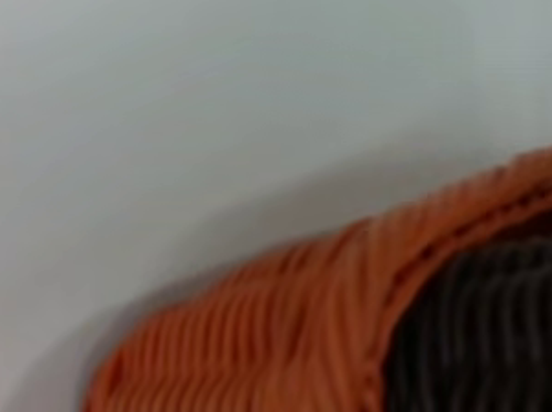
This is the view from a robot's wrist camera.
Find the distance between the surface at (242, 185) and the surface at (61, 129). Give it in mm.
Answer: 59 mm
Which is the closer of the two, the surface at (242, 185) or the surface at (2, 6)?
Answer: The surface at (2, 6)
How long would a straight line from the surface at (110, 163) to the surface at (125, 149) be? Give it in mm.
Answer: 5 mm
Distance of the surface at (110, 163) from the lens? Give it in mm.
Answer: 260 mm
Estimate the distance that separates the surface at (2, 6) and the surface at (375, 154). Give it in mm.
Answer: 134 mm
Depth check: which is nearer the camera, the surface at (125, 149) or the surface at (400, 81)?
Answer: The surface at (125, 149)
